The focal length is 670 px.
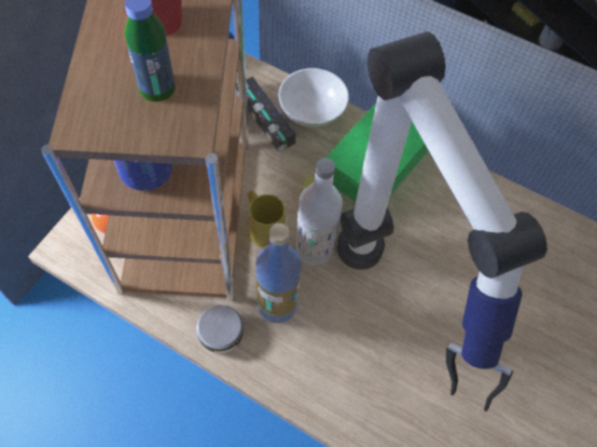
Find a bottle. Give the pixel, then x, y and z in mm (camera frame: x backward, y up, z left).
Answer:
(148, 51), at (-808, 210, 183)

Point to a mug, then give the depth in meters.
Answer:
(265, 214), 1.340 meters

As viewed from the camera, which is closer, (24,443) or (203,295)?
(203,295)

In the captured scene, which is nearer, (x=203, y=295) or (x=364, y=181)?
(x=364, y=181)

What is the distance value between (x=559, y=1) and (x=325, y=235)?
55.45 inches

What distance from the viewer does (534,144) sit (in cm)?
158.4

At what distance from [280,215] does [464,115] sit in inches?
23.34

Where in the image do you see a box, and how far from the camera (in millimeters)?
(268,116), 1435 millimeters

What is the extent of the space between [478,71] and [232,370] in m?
0.850

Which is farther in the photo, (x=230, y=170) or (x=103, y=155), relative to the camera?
(x=230, y=170)

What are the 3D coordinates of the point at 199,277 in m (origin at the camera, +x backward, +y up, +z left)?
(-1.275, -0.103, 0.191)

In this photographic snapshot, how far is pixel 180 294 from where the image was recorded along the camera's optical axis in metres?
1.273

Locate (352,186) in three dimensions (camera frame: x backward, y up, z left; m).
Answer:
(-1.350, 0.074, -0.108)

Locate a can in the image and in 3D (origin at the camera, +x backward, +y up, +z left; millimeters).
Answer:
(220, 329), at (-1209, -193, 142)

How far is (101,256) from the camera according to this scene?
1117mm

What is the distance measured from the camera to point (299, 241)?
1262mm

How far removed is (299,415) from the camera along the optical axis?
46.31 inches

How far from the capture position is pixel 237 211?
52.96 inches

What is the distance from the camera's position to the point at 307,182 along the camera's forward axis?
4.463ft

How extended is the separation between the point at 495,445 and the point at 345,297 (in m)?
0.369

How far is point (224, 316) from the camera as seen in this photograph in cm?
122.1
